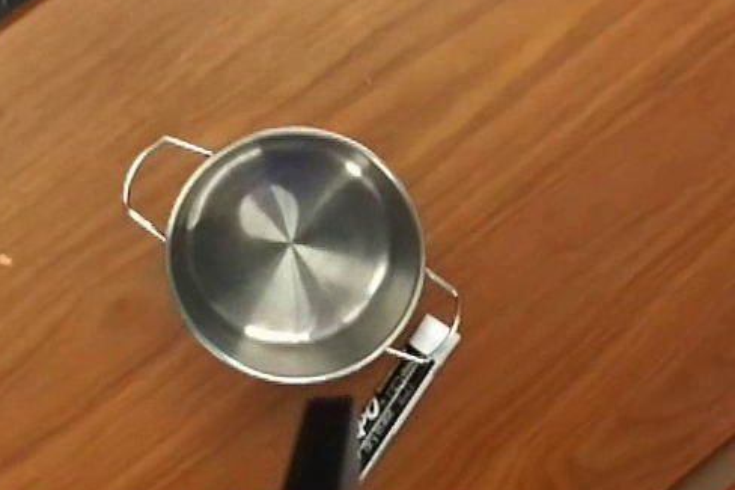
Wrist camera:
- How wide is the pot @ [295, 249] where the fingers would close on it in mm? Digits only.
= 97
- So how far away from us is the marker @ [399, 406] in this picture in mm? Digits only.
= 480
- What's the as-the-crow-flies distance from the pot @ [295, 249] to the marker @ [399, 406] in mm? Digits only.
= 81
